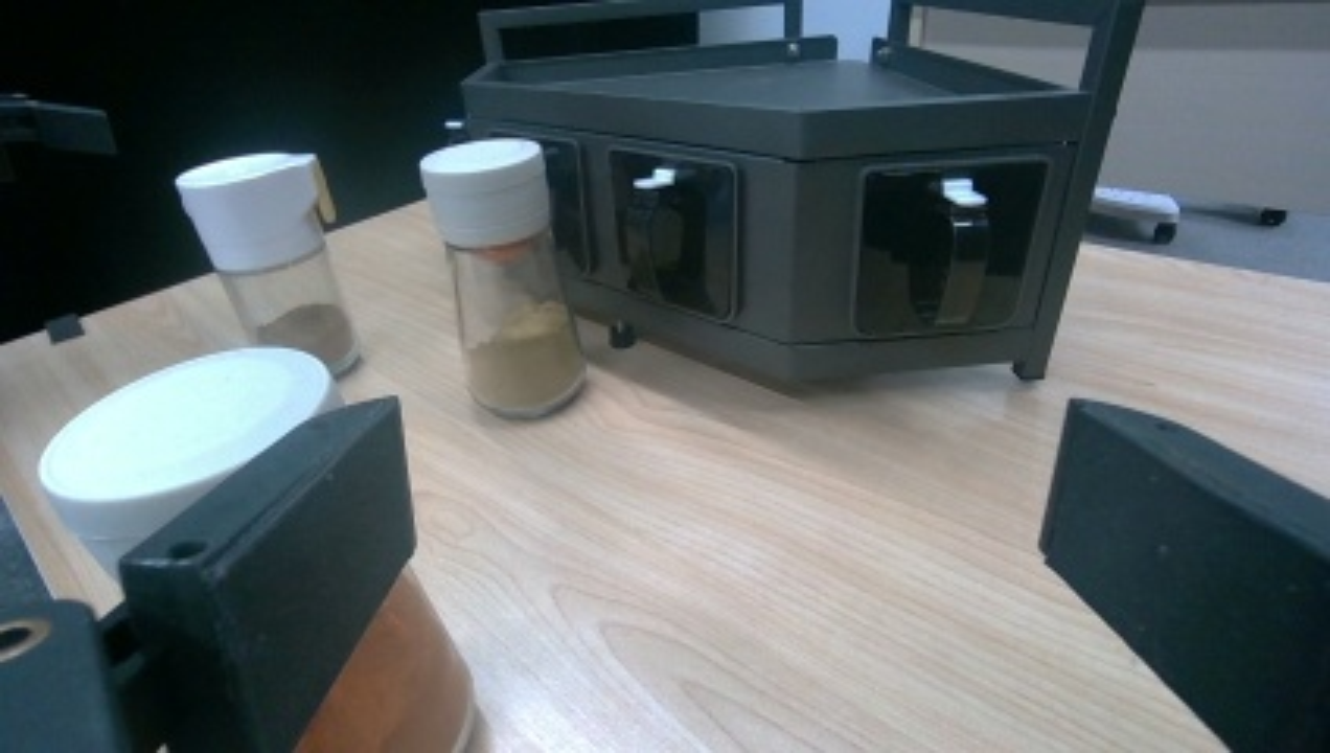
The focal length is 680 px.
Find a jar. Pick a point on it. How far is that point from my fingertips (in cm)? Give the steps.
Where the fingertips would meet: at (717, 429), depth ≈ 11.2 cm
Jar: at (481, 177), depth ≈ 31.1 cm
Forward = object depth - fingertip depth = 31.1 - 11.2 = 19.9 cm
Right of the fingertips ≈ -9.1 cm
Down from the fingertips ≈ -10.0 cm
Total distance = √(forward² + right² + down²) = √(19.9² + (-9.1)² + (-10.0)²) = 24.1 cm
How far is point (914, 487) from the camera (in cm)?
31.4
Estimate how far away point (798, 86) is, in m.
0.47
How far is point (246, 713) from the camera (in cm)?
6.1
